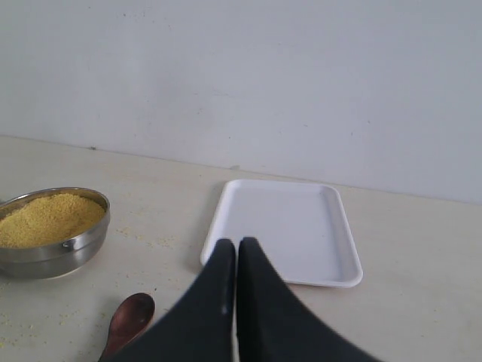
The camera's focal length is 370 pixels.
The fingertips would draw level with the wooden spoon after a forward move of 7.9in.
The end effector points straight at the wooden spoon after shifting 4.1in to the left and 7.9in down.
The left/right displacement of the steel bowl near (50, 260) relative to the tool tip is 7.8in to the left.
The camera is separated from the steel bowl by 15.6in.
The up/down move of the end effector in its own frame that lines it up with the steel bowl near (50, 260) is 6.3in down.
